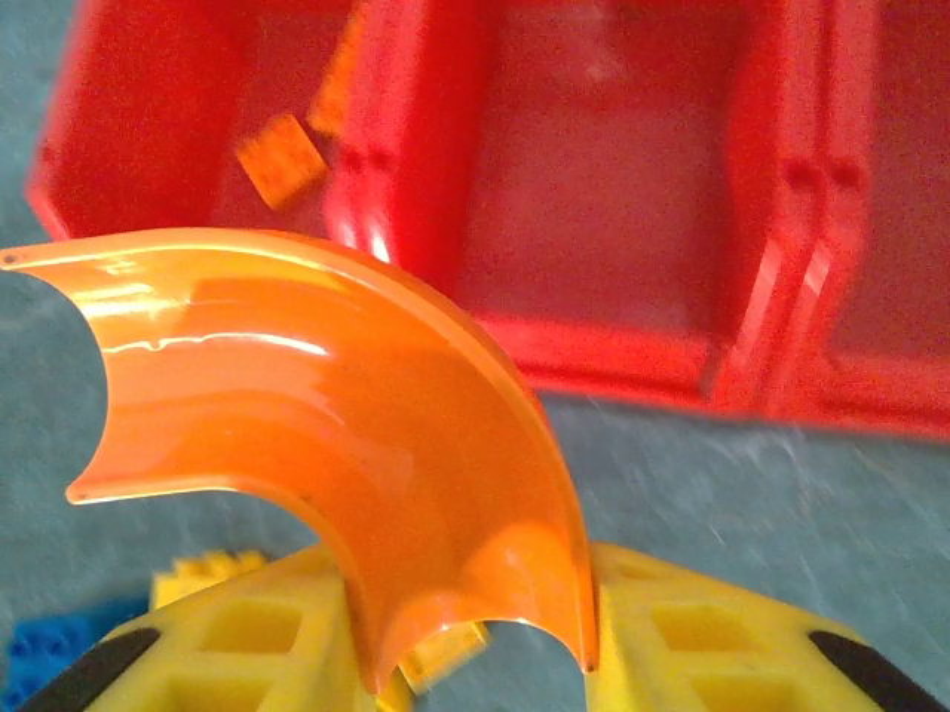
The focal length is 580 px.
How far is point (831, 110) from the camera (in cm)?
14.3
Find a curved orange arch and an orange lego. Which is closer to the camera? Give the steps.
Curved orange arch: at (285, 370), depth ~ 7.5 cm
Orange lego: at (282, 162), depth ~ 25.4 cm
Comparison: 7.5 < 25.4
Closer: curved orange arch
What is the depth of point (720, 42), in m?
0.233
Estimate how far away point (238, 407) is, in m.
0.077
